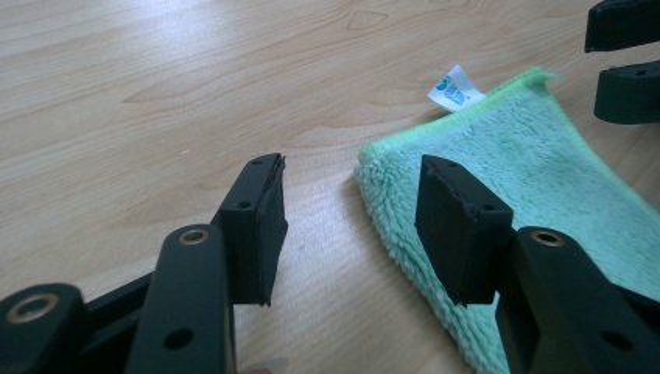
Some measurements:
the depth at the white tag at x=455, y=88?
Depth: 0.165 meters.
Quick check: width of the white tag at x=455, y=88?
I'd estimate 0.019 meters.
